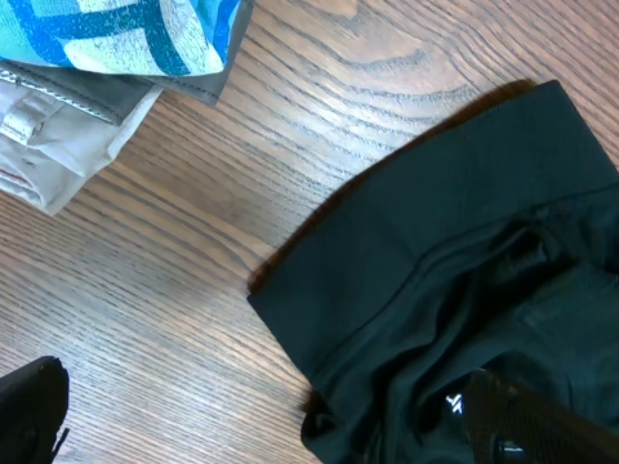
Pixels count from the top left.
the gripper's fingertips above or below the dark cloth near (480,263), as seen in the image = below
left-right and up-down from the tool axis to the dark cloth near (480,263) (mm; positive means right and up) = +111, -38
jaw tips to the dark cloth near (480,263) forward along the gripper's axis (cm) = 11.8
